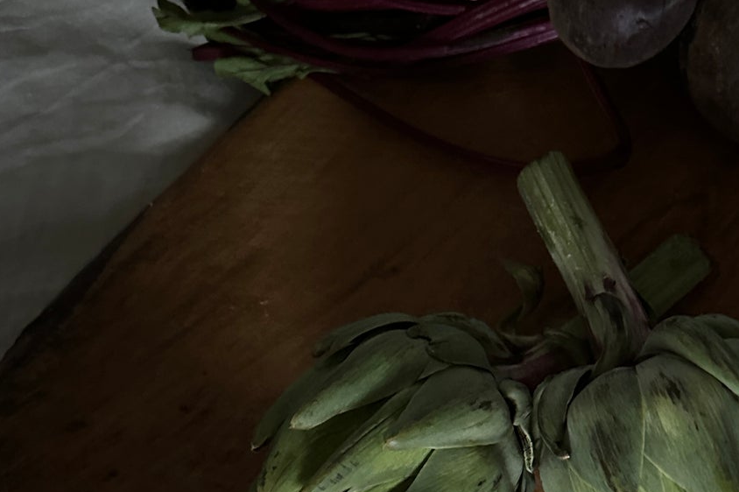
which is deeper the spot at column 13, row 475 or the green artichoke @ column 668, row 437 The spot at column 13, row 475.
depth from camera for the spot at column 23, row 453 66.9 centimetres.
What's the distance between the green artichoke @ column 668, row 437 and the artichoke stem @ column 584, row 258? 8.4 centimetres.
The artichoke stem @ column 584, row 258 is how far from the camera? 61.8 centimetres.
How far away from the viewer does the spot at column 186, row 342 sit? 68.1 centimetres.
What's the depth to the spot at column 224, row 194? 69.5 centimetres.
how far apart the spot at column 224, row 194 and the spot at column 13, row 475 13.1 centimetres.
